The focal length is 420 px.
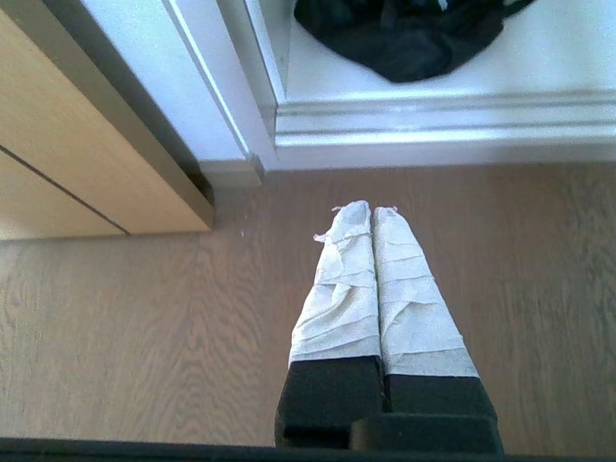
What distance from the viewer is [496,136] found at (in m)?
0.70

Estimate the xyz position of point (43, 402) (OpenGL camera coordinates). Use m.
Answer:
(-0.455, -0.296, -0.725)

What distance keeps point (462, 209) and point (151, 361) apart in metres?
0.60

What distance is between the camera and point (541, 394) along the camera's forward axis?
60.8cm

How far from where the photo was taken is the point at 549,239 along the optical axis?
2.271 ft

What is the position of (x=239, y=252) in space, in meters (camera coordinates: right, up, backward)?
(-0.124, -0.040, -0.765)

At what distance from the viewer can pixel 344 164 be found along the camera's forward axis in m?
0.79

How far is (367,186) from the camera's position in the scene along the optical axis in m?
0.78

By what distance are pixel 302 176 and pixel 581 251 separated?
50.8 centimetres

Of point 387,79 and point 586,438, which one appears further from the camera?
point 387,79

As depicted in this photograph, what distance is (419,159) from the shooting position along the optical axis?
761mm

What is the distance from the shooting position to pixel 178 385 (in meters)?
0.70

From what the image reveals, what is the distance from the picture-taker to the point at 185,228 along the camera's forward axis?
0.76 meters

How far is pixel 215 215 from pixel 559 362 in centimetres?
63.7

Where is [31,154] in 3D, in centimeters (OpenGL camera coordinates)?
(-33.1, 9.1, -51.1)

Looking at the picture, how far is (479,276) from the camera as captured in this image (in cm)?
68.6

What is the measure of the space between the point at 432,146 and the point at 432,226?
0.14 meters

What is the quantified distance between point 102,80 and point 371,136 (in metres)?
0.44

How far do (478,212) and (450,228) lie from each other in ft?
0.20

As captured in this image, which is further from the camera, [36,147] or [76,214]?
[76,214]
